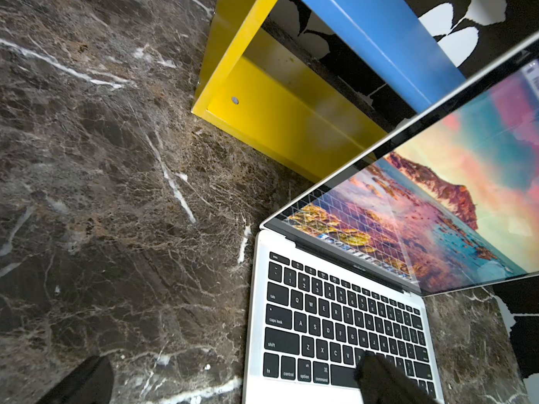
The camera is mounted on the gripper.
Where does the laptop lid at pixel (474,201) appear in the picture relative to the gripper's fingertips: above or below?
above
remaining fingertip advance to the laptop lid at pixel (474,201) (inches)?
about 4.7 in
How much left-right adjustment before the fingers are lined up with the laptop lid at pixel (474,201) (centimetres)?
18.2 cm to the right
